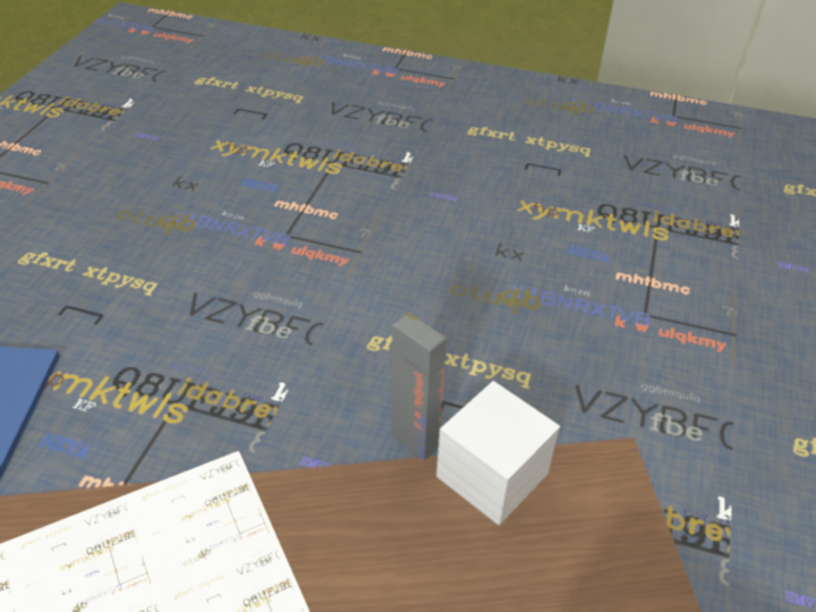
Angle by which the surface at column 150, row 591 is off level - 0°
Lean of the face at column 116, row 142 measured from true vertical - 90°
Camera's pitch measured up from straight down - 45°
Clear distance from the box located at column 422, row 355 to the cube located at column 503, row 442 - 10 mm
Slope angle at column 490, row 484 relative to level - 90°
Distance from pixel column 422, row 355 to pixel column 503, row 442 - 57 mm
